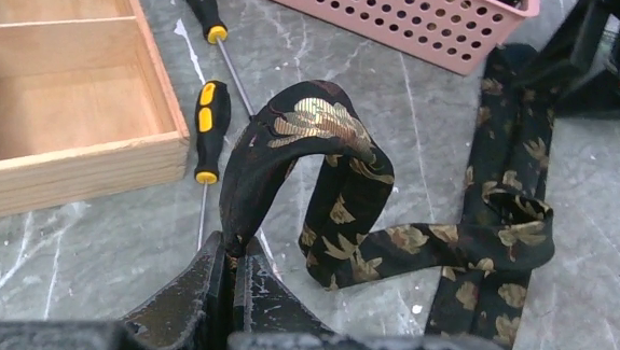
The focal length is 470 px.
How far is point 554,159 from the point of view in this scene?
0.449 m

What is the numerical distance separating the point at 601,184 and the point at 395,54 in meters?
0.220

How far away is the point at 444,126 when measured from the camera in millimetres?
430

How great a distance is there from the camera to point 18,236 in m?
0.260

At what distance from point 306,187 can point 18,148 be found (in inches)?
7.87

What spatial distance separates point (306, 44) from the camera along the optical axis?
43.8 cm

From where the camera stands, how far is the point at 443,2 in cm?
41.9

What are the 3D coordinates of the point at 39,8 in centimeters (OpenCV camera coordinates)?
(-22.0, -13.7, 35.7)

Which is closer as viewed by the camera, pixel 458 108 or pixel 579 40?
pixel 579 40

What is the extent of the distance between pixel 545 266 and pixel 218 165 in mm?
260

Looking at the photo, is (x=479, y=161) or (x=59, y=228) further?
(x=479, y=161)

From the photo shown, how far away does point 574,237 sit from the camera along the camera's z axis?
402 millimetres

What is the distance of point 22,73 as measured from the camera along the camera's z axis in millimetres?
314

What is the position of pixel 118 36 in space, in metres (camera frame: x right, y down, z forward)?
(-0.139, -0.101, 0.326)

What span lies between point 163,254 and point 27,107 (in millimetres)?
146

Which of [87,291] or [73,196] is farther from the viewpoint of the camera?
[73,196]

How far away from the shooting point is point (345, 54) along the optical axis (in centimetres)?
44.6

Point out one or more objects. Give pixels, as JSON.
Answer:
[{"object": "tie", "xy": [318, 126]}]
